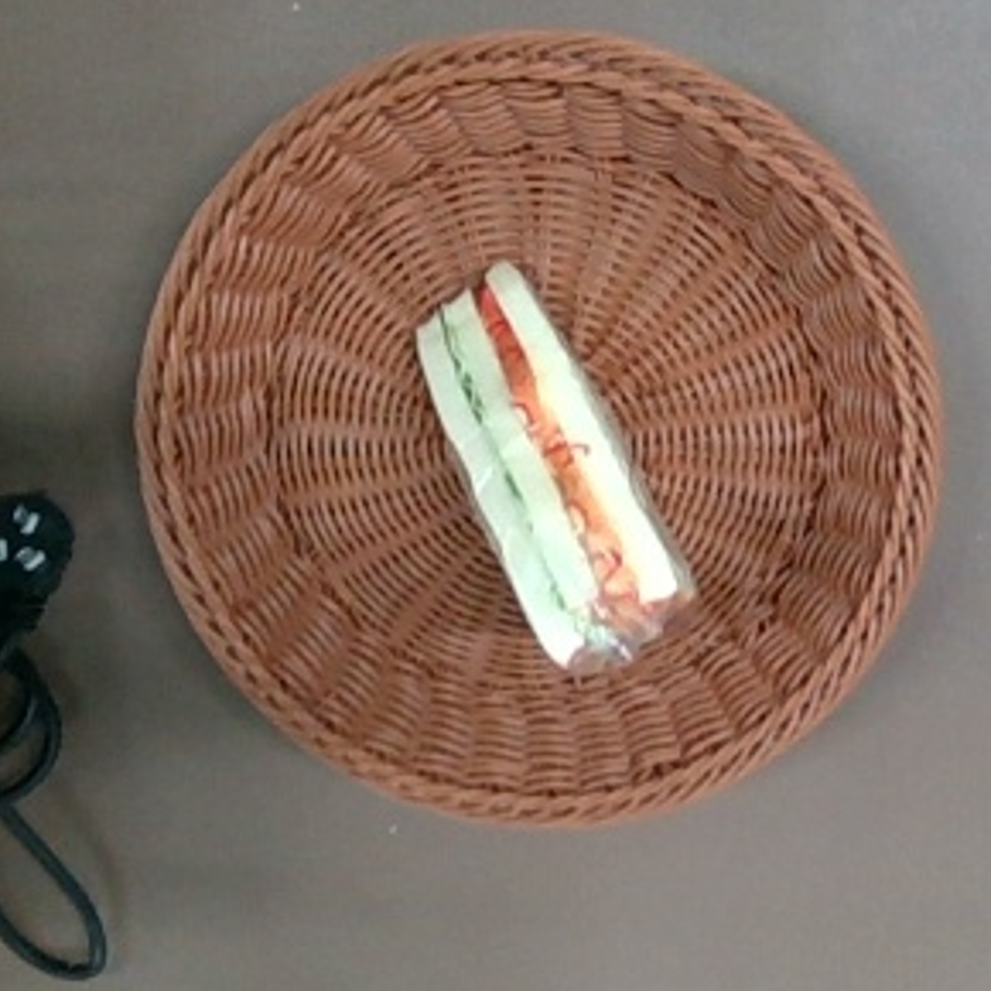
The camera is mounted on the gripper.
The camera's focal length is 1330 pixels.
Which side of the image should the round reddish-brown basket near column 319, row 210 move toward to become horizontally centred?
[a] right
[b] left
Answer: a
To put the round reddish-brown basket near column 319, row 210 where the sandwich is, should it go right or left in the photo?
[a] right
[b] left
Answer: a
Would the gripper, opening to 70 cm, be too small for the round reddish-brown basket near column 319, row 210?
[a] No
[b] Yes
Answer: a
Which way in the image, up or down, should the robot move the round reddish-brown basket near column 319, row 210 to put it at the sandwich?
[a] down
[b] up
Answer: a
